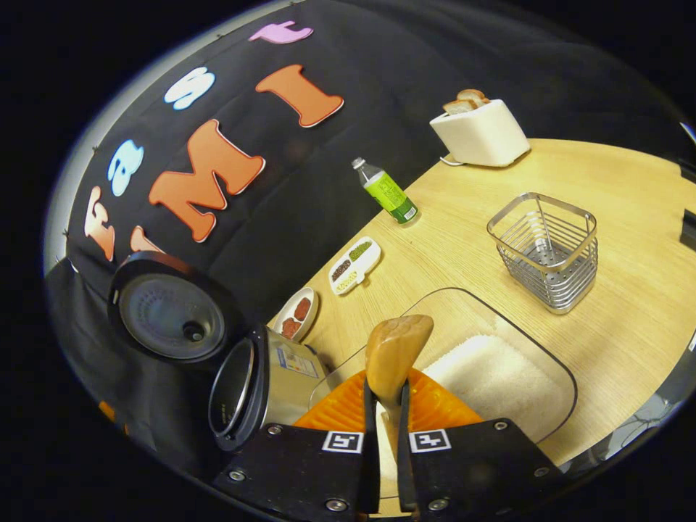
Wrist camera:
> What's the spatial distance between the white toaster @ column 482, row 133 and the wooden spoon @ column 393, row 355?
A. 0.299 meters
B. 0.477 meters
B
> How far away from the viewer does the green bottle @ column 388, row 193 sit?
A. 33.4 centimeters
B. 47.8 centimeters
B
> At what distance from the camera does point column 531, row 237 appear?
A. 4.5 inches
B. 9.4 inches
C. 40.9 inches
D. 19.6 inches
B
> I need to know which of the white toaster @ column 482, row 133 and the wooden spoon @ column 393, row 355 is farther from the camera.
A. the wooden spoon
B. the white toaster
B
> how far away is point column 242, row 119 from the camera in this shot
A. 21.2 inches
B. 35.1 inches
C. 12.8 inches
A
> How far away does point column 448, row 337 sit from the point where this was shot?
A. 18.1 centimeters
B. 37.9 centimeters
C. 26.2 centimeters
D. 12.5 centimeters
C
